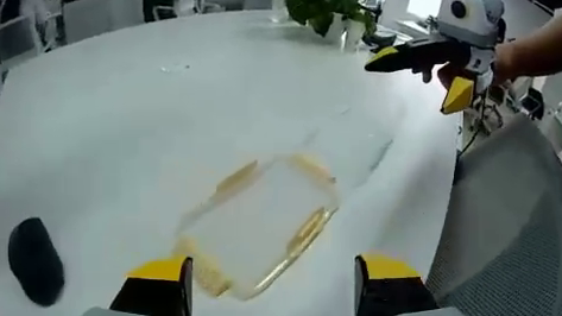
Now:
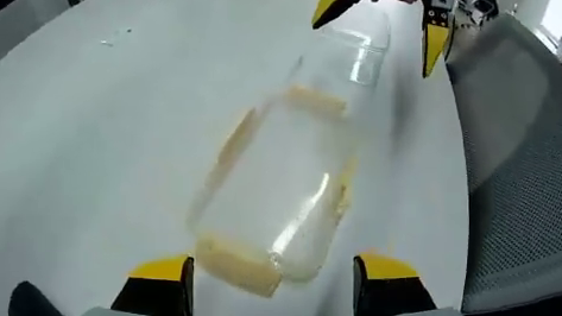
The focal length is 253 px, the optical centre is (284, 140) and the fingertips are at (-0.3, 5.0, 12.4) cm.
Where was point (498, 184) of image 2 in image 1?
[460, 296]
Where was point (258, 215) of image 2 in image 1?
[232, 241]
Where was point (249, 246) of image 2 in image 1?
[216, 258]
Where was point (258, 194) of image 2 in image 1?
[239, 224]
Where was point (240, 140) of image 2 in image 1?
[240, 182]
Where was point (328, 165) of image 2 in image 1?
[302, 220]
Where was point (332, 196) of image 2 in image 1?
[293, 242]
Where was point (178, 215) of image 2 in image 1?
[168, 226]
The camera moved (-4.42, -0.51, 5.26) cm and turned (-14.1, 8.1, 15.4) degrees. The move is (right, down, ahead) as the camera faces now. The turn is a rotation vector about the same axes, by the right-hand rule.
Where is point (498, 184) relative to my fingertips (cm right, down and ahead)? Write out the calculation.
Same point in image 1: (460, 296)
Lens distortion: too large to triangulate
Estimated depth: about 20.7 cm
Right of the camera: about 24.4 cm
Down from the camera: about 5.1 cm
From the fingertips = (right, down, depth) - fingertips = (24.4, 5.1, 20.7) - (-0.3, 5.0, 12.4) = (24.7, 0.1, 8.3) cm
Would the fingertips close on that exact spot? no
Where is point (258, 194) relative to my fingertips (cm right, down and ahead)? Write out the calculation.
Same point in image 1: (239, 224)
Lens distortion: small
Corrected for the turn = (239, 224) rotated by (14.1, -8.1, -15.4) degrees = (220, 174)
Disparity in x = 220 - 258 = -38 px
Pixels from centre = 220 - 284 = -64 px
Depth = (focal length * move right - pixels from centre * move ahead) / disparity = (253 * (-4.42) - (-64) * 5.26) / (-38) = (-1118.26 - (-336.64)) / (-38) = -781.62 / (-38) = 20.6 cm
Right of the camera = (x - centre x) * depth / focal length = (258 - 284) * 20.6 / 253 = -2.1 cm
Down from the camera = (y - centre y) * depth / focal length = (194 - 140) * 20.6 / 253 = 4.4 cm
From the fingertips = (right, down, depth) - fingertips = (-2.1, 4.4, 20.6) - (-0.3, 5.0, 12.4) = (-1.8, -0.6, 8.2) cm
Would the fingertips close on that exact spot? no
